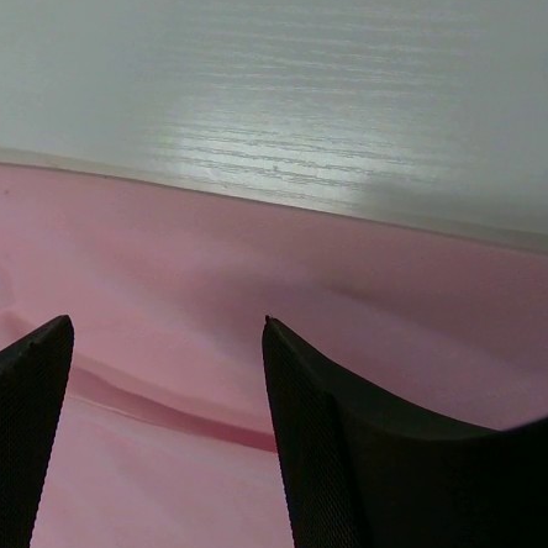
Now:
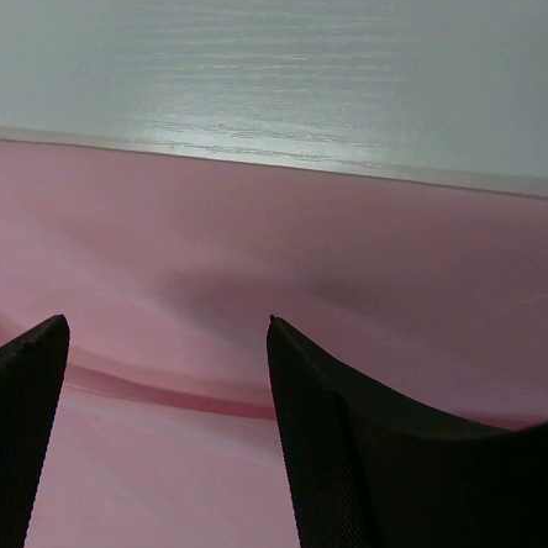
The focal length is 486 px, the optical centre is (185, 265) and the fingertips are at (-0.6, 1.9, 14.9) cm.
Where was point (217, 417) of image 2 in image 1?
[257, 451]
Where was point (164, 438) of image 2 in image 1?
[205, 468]
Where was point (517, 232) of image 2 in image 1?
out of view
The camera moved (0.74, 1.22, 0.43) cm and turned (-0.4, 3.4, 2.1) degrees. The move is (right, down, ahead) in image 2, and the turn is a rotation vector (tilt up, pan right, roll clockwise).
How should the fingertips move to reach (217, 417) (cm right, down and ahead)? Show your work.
Match in image 1: (257, 451)
Lens distortion: small
Without the rotation = (257, 451) rotated by (0.4, -3.4, -2.1) degrees = (234, 444)
Shift in y = 444 - 417 = 27 px
Pixels from centre = 444 - 265 = 179 px
Depth = (focal length * move down - pixels from centre * move ahead) / shift = (486 * 1.22 - 179 * 0.43) / 27 = (592.92 - 76.97) / 27 = 515.95 / 27 = 19.1 cm
Right of the camera = (x - centre x) * depth / focal length = (217 - 185) * 19.1 / 486 = 1.3 cm
Down from the camera = (y - centre y) * depth / focal length = (417 - 265) * 19.1 / 486 = 6.0 cm
Offset = (right, down, depth) - fingertips = (1.3, 6.0, 19.1) - (-0.6, 1.9, 14.9) = (1.9, 4.1, 4.2) cm
Between the fingers? no
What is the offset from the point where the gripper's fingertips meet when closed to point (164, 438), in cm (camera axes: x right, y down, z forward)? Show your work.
Match in image 1: (205, 468)
Lens distortion: small
Without the rotation = (205, 468) rotated by (0.4, -3.4, -2.1) degrees = (183, 463)
Shift in y = 463 - 438 = 25 px
Pixels from centre = 463 - 265 = 198 px
Depth = (focal length * move down - pixels from centre * move ahead) / shift = (486 * 1.22 - 198 * 0.43) / 25 = (592.92 - 85.14) / 25 = 507.78 / 25 = 20.3 cm
Right of the camera = (x - centre x) * depth / focal length = (164 - 185) * 20.3 / 486 = -0.9 cm
Down from the camera = (y - centre y) * depth / focal length = (438 - 265) * 20.3 / 486 = 7.2 cm
Offset = (right, down, depth) - fingertips = (-0.9, 7.2, 20.3) - (-0.6, 1.9, 14.9) = (-0.3, 5.3, 5.4) cm
Between the fingers? no
